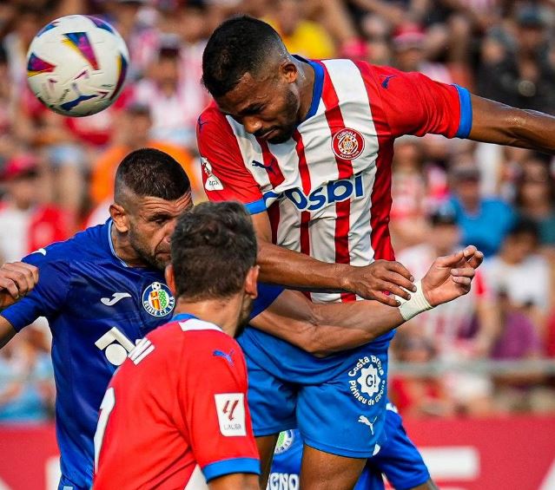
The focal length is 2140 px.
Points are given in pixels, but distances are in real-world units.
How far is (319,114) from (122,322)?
4.37 ft

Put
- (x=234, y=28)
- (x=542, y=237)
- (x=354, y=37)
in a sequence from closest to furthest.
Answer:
(x=234, y=28) → (x=542, y=237) → (x=354, y=37)

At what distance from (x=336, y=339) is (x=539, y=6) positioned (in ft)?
44.9

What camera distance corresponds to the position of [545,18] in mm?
23234

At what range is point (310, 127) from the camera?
10000 millimetres

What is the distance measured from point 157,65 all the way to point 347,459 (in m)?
10.7

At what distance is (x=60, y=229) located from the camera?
18734 mm

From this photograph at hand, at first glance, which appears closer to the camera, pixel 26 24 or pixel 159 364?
pixel 159 364

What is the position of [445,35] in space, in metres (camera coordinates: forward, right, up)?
(22.77, 1.78, 2.22)

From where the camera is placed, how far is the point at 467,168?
63.3 feet

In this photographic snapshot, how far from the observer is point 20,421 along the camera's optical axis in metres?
16.2

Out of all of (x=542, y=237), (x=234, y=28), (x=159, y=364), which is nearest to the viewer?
(x=159, y=364)

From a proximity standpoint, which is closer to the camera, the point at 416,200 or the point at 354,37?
the point at 416,200

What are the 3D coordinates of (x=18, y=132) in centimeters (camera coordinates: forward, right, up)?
(2077, -251, 109)

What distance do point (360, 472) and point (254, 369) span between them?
29.9 inches

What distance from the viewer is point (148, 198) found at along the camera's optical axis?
31.4ft

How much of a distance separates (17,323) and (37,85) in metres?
1.92

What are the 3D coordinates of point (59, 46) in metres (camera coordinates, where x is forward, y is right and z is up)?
(11.17, -1.14, 1.04)

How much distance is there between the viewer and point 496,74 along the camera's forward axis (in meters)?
21.8

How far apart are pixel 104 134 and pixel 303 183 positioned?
35.6 feet

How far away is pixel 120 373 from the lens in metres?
7.18

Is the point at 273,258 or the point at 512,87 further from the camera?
the point at 512,87

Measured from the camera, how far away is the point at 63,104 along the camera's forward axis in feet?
35.9
